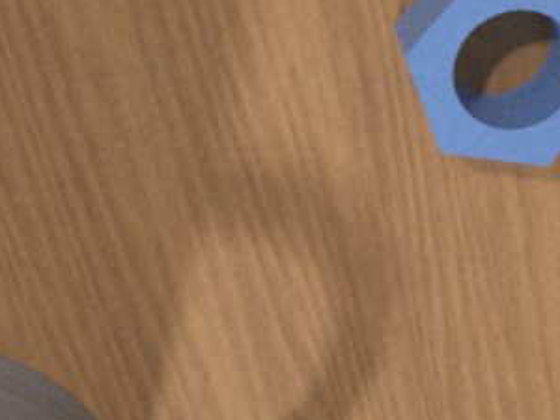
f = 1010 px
[request] How much distance separates the camera from the nut located at <542, 99>, in meters? Digits only.
[reply] 0.174
[request] How much distance separates the camera from point <439, 60>, in meters? Digits only.
[reply] 0.164
[request] How much distance separates the camera from point <64, 266>, in meters? Digits only.
[reply] 0.200
[request] How much distance separates the camera from point <122, 174>, in meters? Digits only.
[reply] 0.191
[request] How much distance separates the camera from point <366, 305>, in meters? Digits only.
[reply] 0.205
[request] How much distance separates the camera from point <497, 310>, in meters? Digits only.
[reply] 0.206
[request] Checking: how far is point <10, 267> from my camera right now, in meters? Digits only.
[reply] 0.200
[request] Any idea how far point <366, 305> is from the nut located at <542, 99>, in meters? Digits only.
[reply] 0.056
